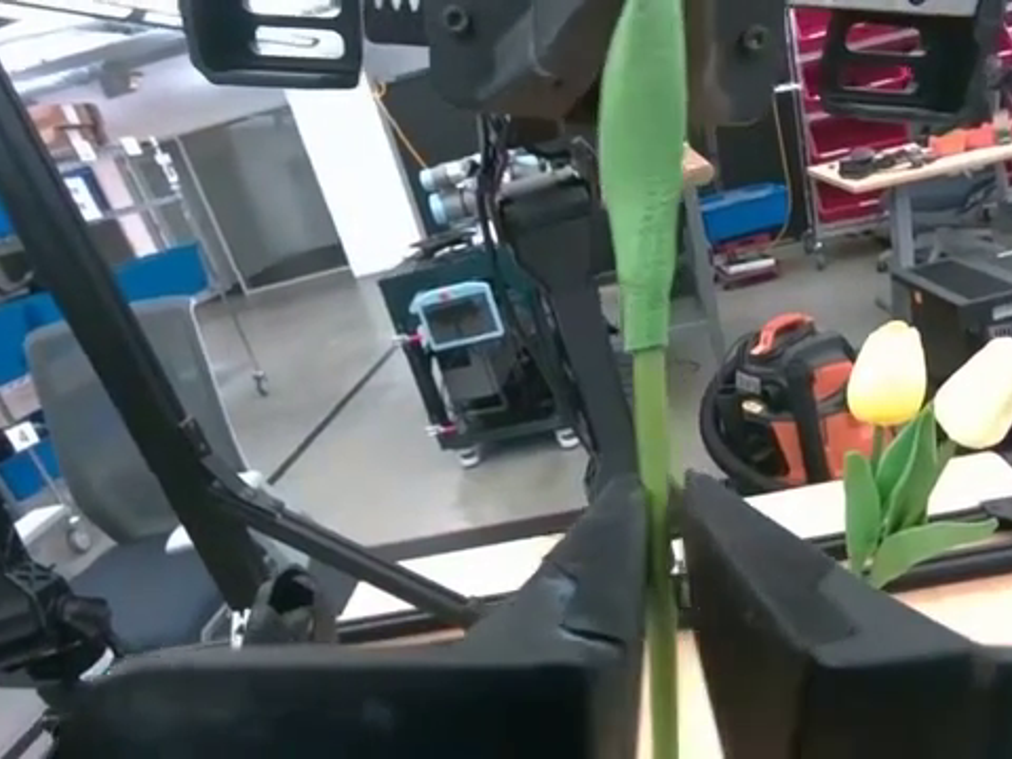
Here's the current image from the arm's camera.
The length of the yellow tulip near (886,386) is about 47 mm.
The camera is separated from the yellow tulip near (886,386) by 307 mm.
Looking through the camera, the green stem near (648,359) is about 100 mm away.
